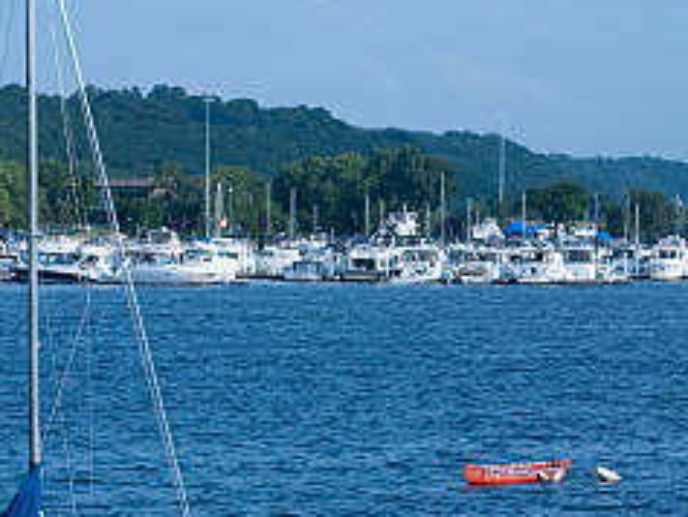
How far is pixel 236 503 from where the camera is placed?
259ft

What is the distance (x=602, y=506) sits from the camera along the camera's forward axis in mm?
78253

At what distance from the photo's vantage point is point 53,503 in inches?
3111

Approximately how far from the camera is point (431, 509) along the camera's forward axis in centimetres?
7730
